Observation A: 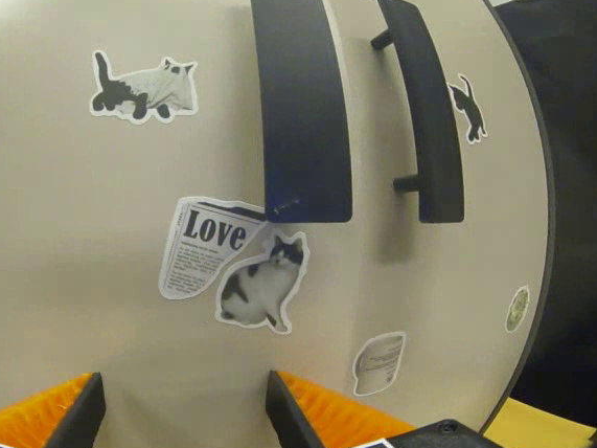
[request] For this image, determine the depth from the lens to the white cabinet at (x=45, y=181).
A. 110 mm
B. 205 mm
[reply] A
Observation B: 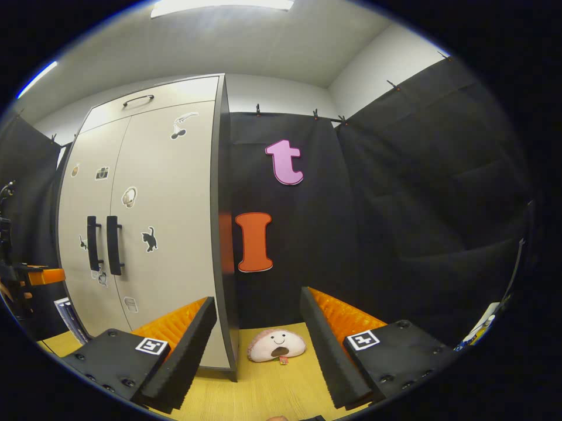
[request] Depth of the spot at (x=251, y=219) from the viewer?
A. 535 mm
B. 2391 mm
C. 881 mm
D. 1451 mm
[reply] C
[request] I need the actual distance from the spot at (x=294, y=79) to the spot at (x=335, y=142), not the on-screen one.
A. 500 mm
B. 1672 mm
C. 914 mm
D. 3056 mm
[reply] B
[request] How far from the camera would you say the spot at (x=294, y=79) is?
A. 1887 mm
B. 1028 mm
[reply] A
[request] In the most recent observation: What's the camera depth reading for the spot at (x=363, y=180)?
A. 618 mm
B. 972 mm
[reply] B
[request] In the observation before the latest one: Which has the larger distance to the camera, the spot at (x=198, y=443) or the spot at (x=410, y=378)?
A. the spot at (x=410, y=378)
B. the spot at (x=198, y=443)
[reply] A
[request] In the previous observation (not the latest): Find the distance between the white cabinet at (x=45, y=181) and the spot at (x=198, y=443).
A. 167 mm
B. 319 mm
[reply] A
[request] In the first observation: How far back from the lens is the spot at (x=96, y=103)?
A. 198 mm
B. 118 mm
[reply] B
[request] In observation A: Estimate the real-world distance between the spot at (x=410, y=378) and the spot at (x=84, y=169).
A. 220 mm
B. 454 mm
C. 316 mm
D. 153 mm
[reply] A
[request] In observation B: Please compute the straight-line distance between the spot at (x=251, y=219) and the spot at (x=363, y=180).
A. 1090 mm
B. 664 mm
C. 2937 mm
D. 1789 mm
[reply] B
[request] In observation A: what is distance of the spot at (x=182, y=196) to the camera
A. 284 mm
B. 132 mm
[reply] B
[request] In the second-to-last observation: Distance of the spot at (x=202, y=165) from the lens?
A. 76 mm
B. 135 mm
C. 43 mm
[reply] B
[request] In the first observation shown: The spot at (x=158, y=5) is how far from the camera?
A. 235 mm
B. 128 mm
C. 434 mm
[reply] B
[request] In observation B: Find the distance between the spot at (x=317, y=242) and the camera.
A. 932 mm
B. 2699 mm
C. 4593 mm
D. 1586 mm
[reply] A
